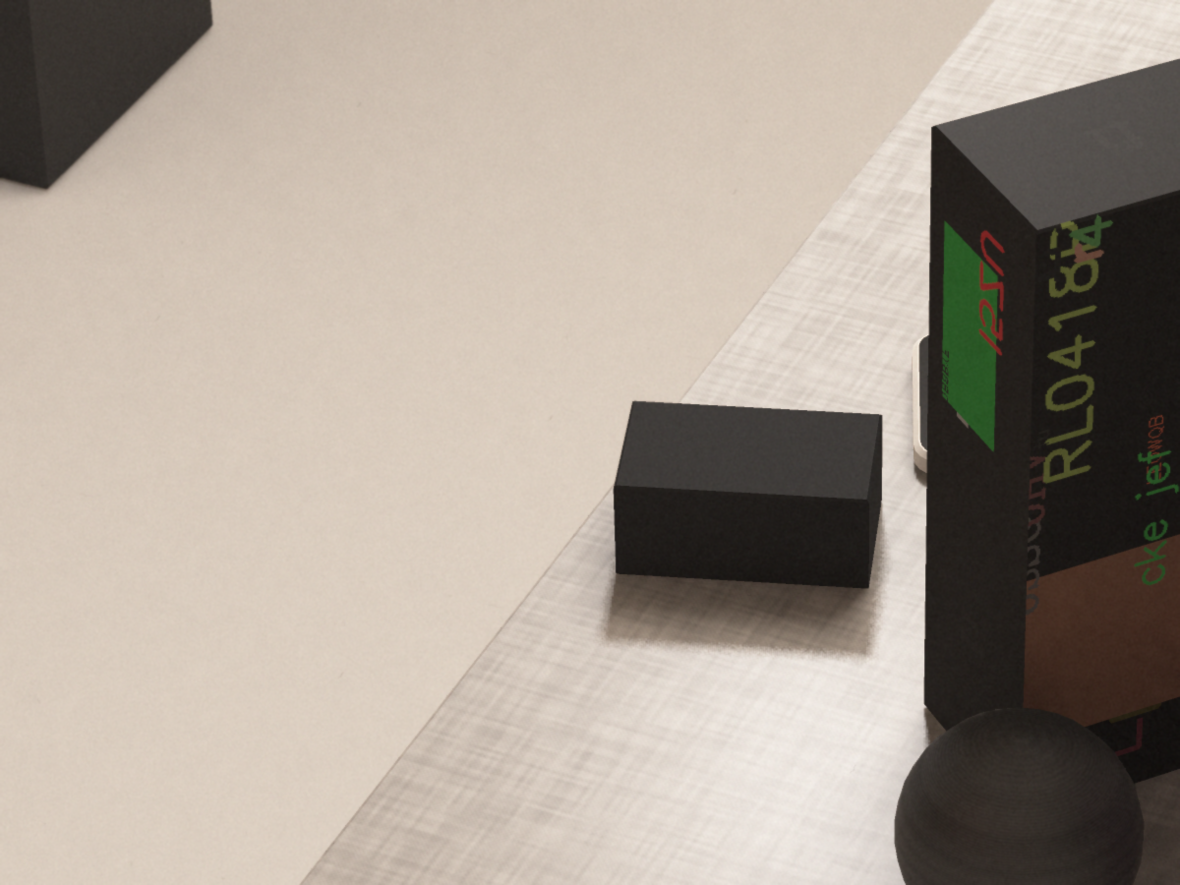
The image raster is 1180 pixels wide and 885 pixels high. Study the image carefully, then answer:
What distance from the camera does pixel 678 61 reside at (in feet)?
10.43

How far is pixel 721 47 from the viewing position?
125.57 inches

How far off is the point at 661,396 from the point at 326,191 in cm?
29.6

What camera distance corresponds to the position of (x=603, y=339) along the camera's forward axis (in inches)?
115.49

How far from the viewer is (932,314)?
54.70 inches

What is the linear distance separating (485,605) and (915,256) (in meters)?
1.10

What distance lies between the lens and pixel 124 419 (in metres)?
2.88

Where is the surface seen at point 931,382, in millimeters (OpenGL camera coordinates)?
(93, 17, -1403)

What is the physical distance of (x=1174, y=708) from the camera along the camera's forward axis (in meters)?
1.43

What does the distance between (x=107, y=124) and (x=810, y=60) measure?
1.429 feet

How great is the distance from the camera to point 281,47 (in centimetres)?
320.4

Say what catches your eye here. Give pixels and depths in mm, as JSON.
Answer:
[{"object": "box", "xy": [748, 494], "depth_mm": 1502}]

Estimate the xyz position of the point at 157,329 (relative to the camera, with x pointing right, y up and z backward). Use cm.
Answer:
(-24.9, 6.5, -295.4)

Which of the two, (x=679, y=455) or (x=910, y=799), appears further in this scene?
(x=679, y=455)

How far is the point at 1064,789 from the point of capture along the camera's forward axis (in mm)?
1344

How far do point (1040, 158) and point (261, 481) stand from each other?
152.3cm

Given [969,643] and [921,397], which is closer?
[969,643]

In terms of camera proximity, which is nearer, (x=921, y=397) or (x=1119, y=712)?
(x=1119, y=712)
